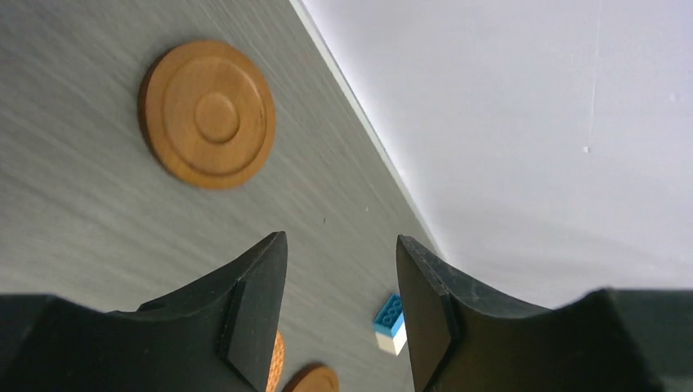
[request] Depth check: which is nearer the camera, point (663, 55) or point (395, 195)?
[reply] point (663, 55)
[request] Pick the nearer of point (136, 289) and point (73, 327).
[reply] point (73, 327)
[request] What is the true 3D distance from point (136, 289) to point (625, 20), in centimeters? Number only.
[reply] 39
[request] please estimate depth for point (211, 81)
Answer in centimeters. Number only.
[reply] 26
